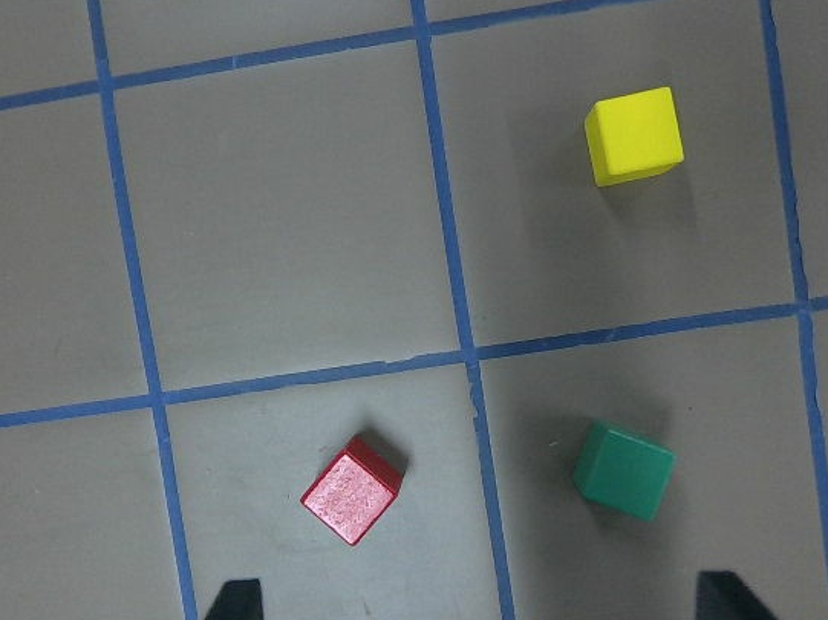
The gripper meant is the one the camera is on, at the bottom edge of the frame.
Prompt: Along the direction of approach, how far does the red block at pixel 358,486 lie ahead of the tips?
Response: 31.7 centimeters

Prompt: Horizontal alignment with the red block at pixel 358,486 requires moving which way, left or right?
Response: Left

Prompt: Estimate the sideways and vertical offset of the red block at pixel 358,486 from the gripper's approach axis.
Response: Left: 5.6 centimeters / down: 8.1 centimeters

